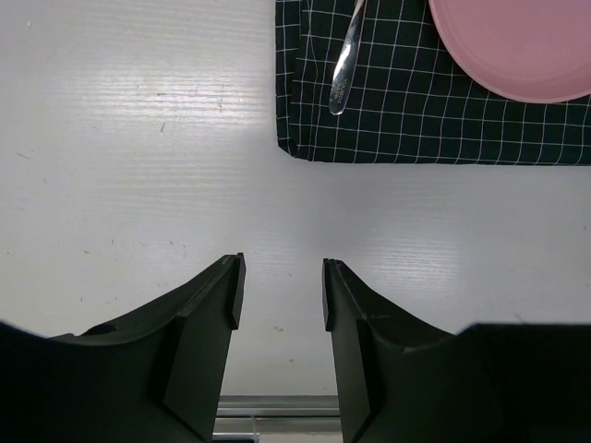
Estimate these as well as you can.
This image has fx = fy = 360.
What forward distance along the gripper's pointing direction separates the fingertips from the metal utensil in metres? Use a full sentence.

Along the tool axis, the metal utensil sits beyond the tool tip by 0.190 metres.

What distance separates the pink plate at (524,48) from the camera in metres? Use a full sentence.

Seen from the camera, the pink plate lies at a depth of 0.277 metres.

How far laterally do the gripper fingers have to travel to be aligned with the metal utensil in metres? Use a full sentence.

For the fingers to line up with the metal utensil, the hand should shift 0.044 metres right.

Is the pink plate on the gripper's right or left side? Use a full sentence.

The lateral correction needed for the pink plate is to the right.

